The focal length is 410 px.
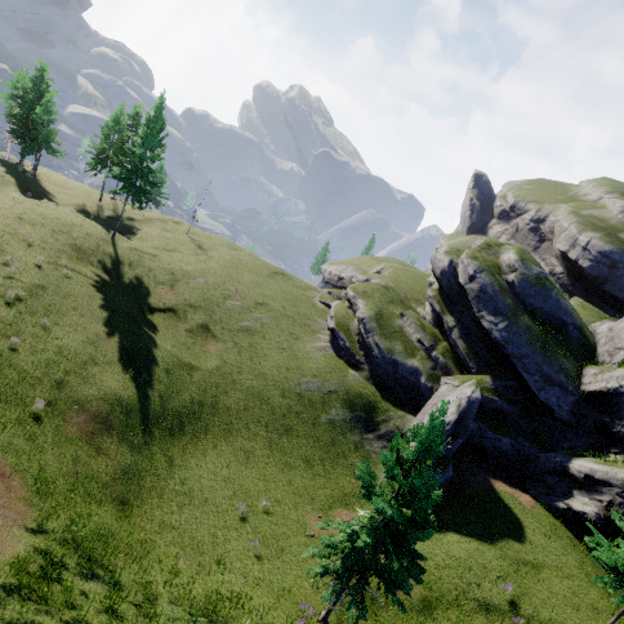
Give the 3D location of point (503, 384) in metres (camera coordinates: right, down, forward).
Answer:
(14.94, 5.55, 33.14)

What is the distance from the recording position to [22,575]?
12.2 metres

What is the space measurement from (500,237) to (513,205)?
571 cm

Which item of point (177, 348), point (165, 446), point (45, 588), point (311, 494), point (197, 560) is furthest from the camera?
point (177, 348)

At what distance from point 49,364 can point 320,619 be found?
18507mm

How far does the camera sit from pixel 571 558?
24622mm

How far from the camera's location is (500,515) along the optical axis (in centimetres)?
2736

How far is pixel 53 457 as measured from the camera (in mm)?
19182

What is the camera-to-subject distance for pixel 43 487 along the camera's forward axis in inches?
688

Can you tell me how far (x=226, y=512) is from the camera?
2311 centimetres

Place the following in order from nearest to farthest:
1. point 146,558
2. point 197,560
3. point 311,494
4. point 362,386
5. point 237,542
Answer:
point 146,558 < point 197,560 < point 237,542 < point 311,494 < point 362,386

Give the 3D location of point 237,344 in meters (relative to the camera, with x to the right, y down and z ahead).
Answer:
(-6.60, 2.78, 36.90)

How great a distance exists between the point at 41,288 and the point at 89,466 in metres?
14.2

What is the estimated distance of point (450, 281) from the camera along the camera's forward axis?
38.9 metres

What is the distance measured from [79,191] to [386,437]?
166 feet

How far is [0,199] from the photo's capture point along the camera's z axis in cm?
3614

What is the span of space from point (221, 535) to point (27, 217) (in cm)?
3144

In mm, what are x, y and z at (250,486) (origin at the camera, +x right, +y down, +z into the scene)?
(-3688, 10328, 25672)

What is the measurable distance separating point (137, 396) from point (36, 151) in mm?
42579

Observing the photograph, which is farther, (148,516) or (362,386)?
(362,386)

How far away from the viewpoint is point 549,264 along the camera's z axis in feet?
186

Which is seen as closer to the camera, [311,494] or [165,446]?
[165,446]

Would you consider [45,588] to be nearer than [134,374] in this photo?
Yes
